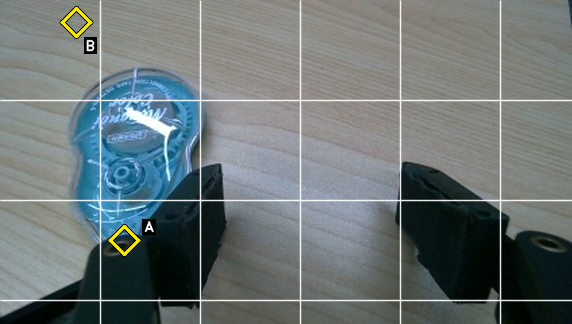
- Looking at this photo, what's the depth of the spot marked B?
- 16.8 cm
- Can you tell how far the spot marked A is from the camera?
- 6.1 cm
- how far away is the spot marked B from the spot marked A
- 16.9 cm
